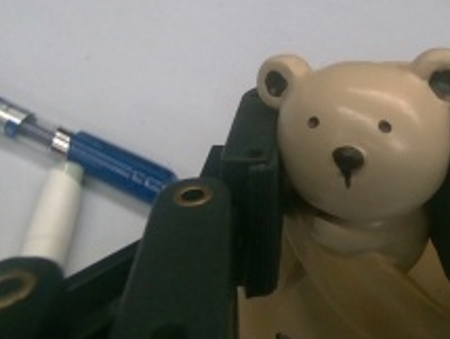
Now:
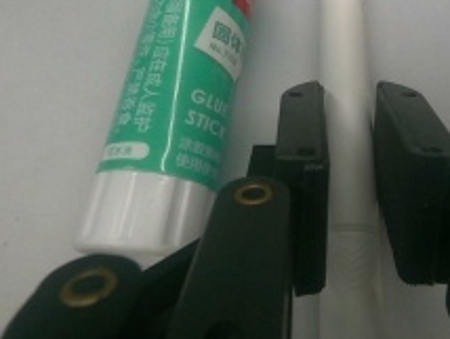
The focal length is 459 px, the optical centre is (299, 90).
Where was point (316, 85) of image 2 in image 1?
out of view
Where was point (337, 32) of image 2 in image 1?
out of view
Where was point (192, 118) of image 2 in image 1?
out of view
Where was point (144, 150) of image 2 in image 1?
out of view
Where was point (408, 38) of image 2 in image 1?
out of view
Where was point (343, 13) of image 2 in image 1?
out of view
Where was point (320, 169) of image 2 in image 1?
on the gripper
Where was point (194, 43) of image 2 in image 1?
out of view
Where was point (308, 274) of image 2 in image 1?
on the gripper
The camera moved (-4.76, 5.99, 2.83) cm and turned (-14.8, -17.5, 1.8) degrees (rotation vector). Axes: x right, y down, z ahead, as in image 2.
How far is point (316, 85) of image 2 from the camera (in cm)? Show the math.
Same point in image 1: out of view, so can't triangulate
Depth by eye ≈ 9.4 cm
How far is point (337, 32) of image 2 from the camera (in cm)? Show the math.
Same point in image 1: out of view, so can't triangulate
Depth by eye ≈ 10.1 cm
